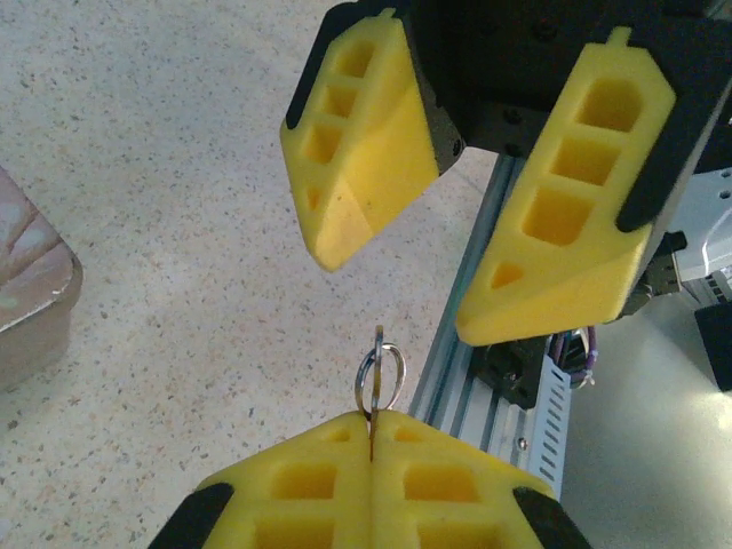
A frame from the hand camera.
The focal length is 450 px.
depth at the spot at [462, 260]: 42.0 cm
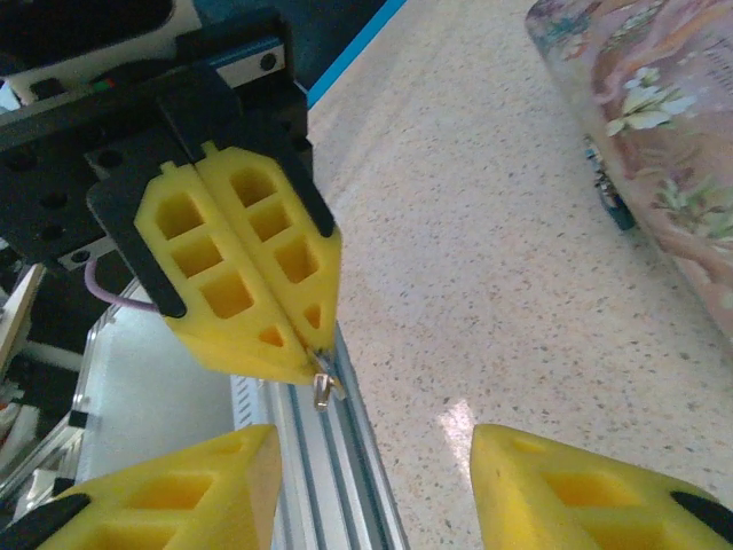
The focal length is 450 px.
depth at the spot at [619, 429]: 22.5 cm
